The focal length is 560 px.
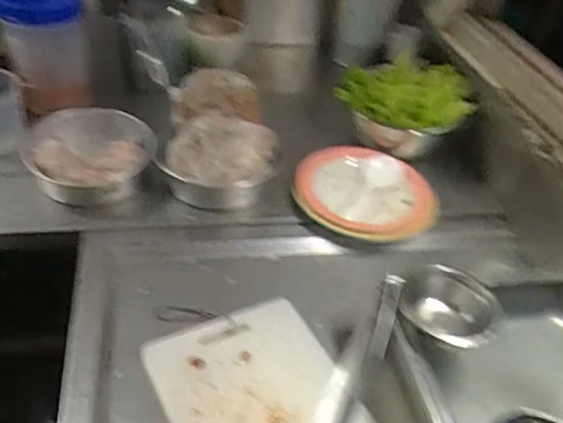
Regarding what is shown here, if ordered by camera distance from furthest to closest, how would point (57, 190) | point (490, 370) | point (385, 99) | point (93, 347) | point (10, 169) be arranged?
point (385, 99)
point (10, 169)
point (57, 190)
point (490, 370)
point (93, 347)

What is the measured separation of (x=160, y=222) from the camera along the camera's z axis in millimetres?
963

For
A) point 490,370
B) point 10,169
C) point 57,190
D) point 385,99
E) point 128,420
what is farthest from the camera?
point 385,99

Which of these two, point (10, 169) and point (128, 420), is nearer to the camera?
point (128, 420)

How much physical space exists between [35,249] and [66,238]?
6.2cm

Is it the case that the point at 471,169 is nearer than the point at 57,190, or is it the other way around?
the point at 57,190

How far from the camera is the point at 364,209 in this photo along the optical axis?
1024mm

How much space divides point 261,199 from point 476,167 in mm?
453

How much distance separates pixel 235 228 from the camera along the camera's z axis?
39.48 inches

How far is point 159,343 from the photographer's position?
0.764 metres

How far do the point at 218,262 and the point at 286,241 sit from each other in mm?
126

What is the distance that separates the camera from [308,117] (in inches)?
55.56

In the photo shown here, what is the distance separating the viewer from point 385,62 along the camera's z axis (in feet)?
4.480

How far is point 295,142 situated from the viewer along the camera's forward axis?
4.507ft

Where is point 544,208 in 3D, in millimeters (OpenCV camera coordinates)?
(482, -6, 1023)

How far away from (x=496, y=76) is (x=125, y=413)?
920 millimetres

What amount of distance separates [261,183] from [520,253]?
19.46 inches

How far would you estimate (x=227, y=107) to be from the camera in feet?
3.545

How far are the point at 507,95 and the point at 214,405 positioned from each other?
82.5 cm

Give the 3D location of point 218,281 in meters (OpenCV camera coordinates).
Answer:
(-0.106, 0.118, 0.932)

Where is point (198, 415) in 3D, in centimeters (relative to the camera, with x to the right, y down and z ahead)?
(-10.3, 25.2, 68.9)

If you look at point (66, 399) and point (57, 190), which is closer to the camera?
point (66, 399)

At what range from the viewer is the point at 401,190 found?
1.064 m
